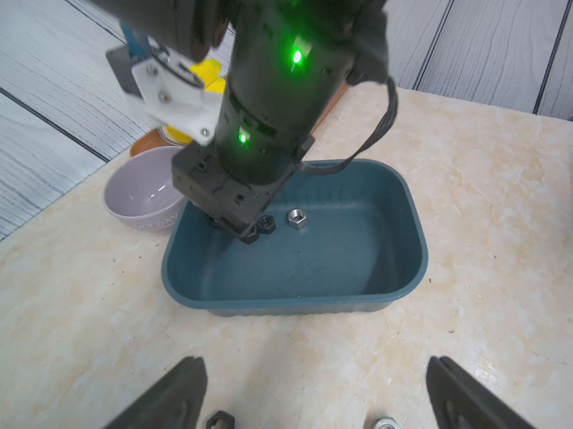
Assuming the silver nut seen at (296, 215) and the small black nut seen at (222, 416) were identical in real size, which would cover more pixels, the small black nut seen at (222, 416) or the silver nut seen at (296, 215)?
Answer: the small black nut
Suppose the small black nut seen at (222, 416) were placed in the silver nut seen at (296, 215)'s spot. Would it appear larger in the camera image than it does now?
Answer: no
